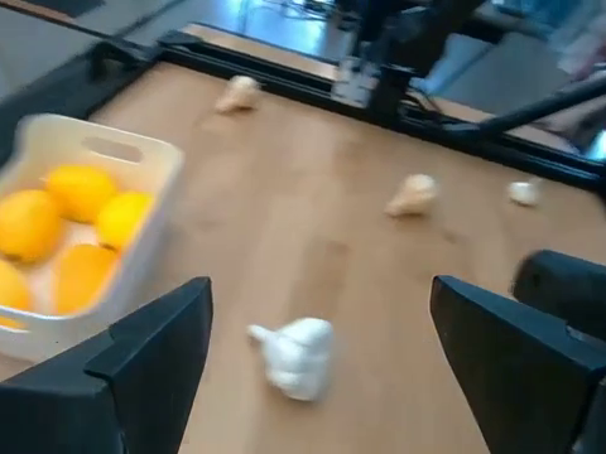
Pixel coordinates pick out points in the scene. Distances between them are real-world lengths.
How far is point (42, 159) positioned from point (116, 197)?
0.260ft

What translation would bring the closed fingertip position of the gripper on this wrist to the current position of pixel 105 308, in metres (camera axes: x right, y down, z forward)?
(-0.134, 0.033, 0.150)

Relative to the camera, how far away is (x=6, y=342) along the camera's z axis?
0.26 metres

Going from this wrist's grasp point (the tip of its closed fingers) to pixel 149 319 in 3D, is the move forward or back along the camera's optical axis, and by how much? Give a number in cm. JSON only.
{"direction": "back", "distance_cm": 3.2}

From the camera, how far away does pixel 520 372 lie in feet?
0.24

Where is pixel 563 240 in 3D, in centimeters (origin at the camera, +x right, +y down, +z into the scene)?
(34.1, 1.7, 54.8)

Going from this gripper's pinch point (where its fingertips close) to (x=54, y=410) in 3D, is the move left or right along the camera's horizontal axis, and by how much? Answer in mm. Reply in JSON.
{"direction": "left", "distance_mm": 34}

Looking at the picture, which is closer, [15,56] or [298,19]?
[15,56]

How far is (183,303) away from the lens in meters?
0.09

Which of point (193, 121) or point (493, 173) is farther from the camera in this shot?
point (493, 173)

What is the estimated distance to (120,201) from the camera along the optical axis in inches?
13.61

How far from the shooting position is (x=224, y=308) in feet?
1.16

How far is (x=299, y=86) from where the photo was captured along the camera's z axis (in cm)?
65.4

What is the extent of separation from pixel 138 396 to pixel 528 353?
6.6cm

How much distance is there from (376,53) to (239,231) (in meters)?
0.35

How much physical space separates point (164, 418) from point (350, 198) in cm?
44.3

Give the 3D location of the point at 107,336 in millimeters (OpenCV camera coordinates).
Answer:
(-35, 19, 71)

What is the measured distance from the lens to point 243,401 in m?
0.30

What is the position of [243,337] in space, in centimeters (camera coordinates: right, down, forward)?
(-5.0, 9.2, 33.7)

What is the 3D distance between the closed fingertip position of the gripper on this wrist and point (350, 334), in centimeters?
26.9

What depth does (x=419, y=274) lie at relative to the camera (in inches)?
17.33

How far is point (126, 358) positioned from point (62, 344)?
23.7 cm

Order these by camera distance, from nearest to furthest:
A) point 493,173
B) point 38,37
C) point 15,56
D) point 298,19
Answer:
point 493,173 → point 15,56 → point 38,37 → point 298,19

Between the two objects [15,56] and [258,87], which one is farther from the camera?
[15,56]

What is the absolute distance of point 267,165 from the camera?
513mm

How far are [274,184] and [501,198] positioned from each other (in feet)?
1.08

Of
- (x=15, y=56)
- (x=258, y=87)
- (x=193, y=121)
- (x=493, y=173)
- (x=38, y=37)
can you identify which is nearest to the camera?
(x=193, y=121)
